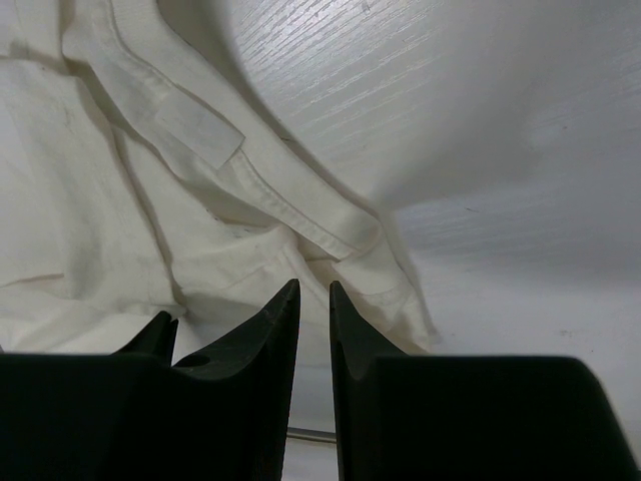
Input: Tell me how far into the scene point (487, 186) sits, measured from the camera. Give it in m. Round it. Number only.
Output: 0.13
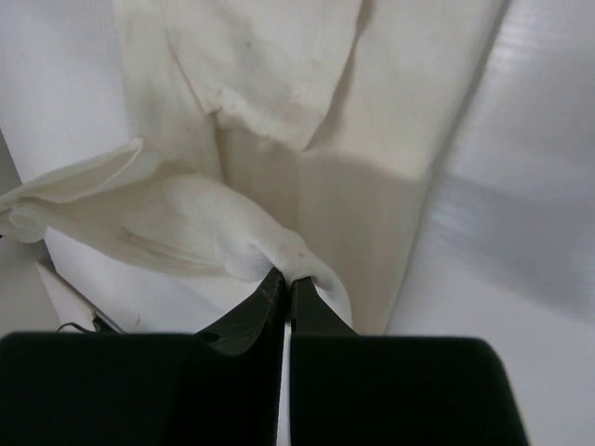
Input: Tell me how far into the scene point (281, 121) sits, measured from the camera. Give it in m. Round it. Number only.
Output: 0.22
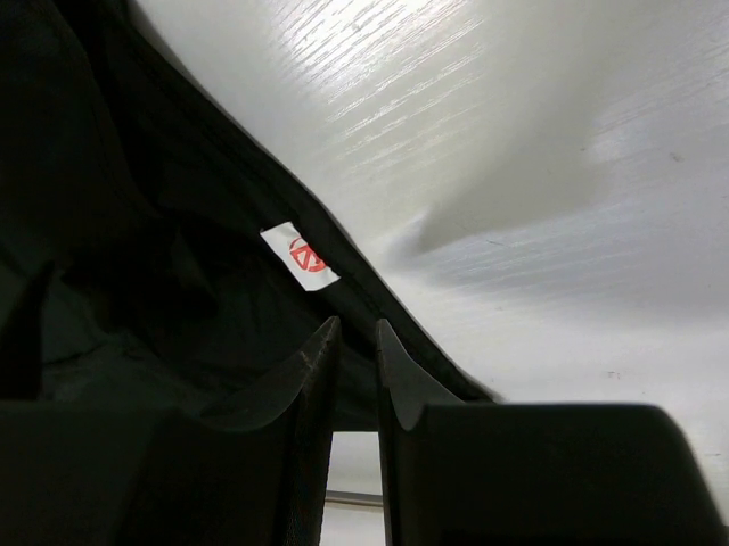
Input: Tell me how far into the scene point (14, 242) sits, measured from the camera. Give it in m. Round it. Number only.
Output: 0.25
